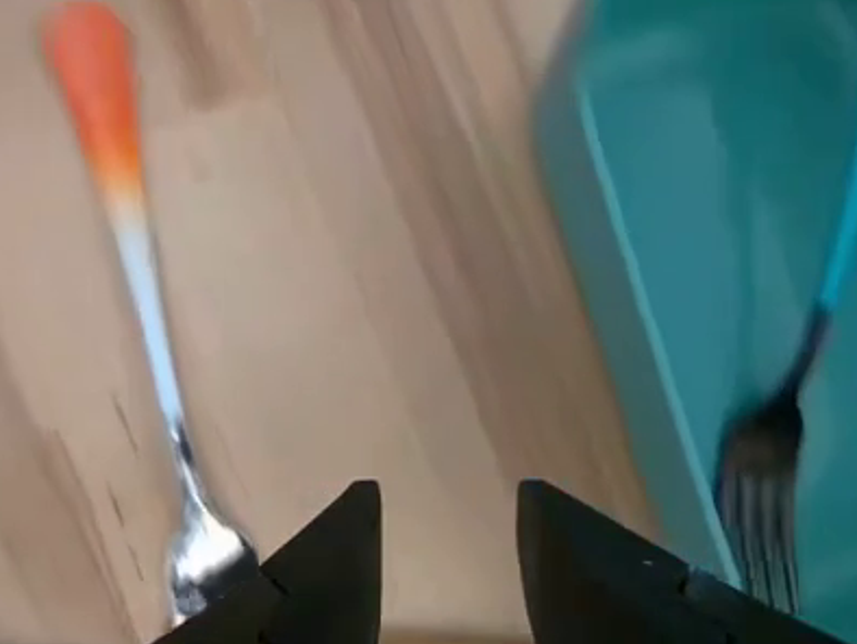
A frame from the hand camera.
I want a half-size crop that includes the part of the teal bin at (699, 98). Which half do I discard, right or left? left
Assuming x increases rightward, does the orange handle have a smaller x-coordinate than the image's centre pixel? yes
